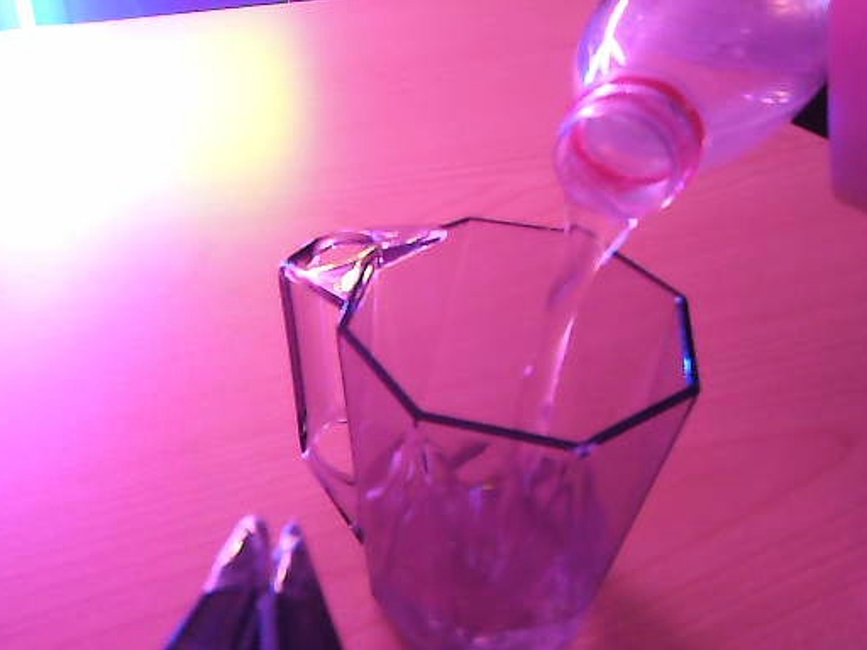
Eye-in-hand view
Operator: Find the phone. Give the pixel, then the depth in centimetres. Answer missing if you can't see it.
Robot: missing
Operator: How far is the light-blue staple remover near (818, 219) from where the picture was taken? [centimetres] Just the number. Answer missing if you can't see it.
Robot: missing
